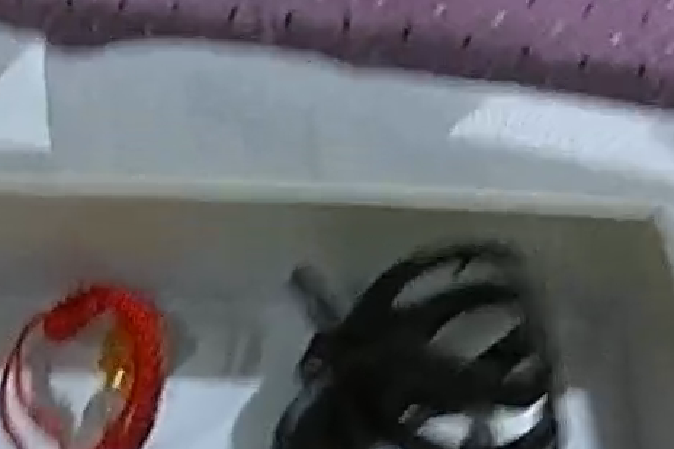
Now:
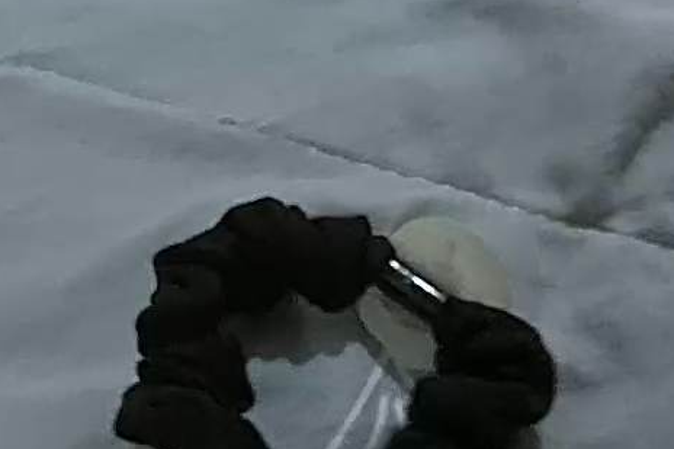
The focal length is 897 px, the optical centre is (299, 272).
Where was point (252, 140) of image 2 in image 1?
out of view
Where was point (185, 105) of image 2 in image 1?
out of view
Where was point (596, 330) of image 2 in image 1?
out of view
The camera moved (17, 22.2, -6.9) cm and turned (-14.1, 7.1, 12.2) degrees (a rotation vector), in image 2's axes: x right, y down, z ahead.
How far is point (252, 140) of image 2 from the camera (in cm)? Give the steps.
In image 1: out of view, so can't triangulate
Depth ≈ 15.5 cm
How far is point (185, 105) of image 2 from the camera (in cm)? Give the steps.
In image 1: out of view, so can't triangulate
Depth ≈ 15.9 cm
